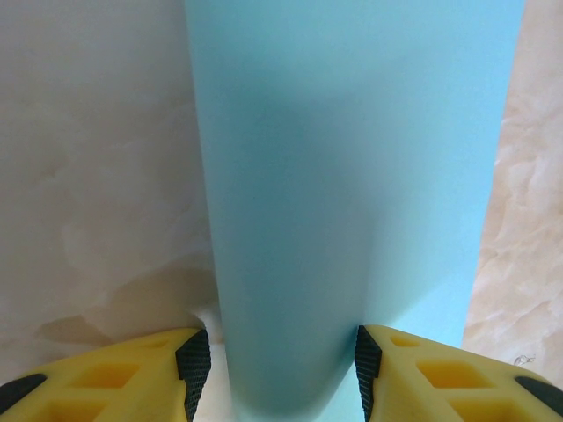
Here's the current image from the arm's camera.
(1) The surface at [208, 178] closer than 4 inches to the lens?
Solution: Yes
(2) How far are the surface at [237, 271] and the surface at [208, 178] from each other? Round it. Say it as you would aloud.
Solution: One inch
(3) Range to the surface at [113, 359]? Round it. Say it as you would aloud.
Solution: Three inches
